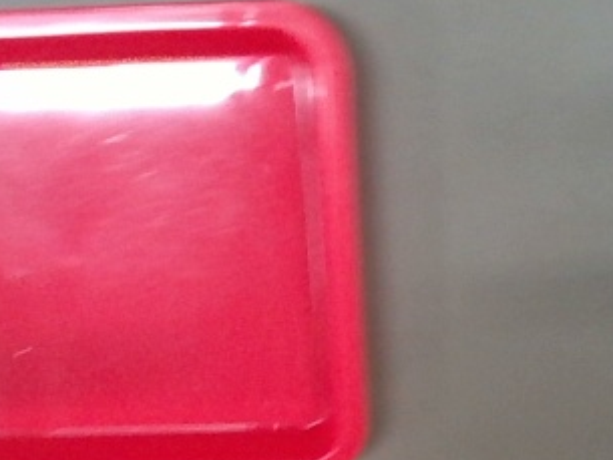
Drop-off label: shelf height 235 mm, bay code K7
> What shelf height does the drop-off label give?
235 mm
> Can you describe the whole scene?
A shiny red tray with rounded corners and a raised rim fills the left side of the view, running out of the frame on the left. It rests on a plain grey surface, which is bare on the right. Light reflects brightly near the top of the tray, and a few pale scratch-like marks show on it.
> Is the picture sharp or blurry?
It is rather blurry, with soft edges throughout.
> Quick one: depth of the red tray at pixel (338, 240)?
0.420 m
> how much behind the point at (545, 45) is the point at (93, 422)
0.067 m
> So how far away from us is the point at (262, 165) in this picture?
0.444 m
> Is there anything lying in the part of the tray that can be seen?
No, the visible part of it is empty.
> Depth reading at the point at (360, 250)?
0.448 m
